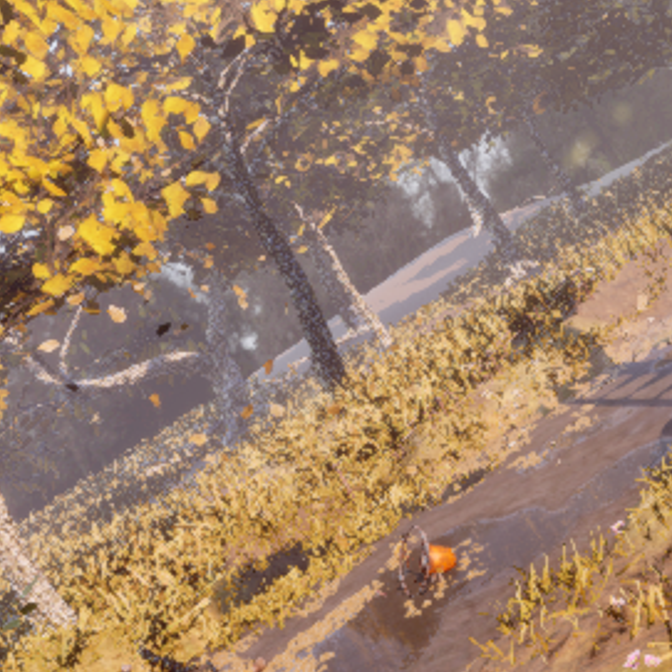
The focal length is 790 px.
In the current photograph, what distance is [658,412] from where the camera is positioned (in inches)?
548

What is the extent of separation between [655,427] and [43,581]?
12764 mm

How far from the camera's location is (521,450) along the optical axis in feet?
55.8

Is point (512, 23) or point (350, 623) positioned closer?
point (350, 623)

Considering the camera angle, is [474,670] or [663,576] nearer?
[663,576]

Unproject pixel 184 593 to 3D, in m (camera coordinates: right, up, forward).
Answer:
(-2.84, -5.11, 17.36)

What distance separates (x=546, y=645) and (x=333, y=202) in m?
48.6

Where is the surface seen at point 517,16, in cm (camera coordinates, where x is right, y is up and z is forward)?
(1330, 2333, 5438)

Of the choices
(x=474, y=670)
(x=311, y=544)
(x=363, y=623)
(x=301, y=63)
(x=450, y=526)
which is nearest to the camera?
(x=474, y=670)

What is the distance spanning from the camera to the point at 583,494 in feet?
40.0

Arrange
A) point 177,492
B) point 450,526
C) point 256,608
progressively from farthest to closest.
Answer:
1. point 177,492
2. point 256,608
3. point 450,526

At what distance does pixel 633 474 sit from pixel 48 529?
64.0m

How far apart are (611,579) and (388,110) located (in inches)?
2265

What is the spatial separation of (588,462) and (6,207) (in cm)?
1189

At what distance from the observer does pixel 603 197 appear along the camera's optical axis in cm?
5759

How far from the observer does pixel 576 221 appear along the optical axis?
54346mm

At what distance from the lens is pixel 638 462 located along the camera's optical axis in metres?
12.1

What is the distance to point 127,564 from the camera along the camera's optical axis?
21.2 metres

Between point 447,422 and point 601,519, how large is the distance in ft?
31.9

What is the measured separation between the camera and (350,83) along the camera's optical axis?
3567cm

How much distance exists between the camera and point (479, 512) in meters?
14.5

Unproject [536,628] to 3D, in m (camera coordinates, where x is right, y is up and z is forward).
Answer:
(2.26, -3.16, 8.75)

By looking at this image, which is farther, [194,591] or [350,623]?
[194,591]
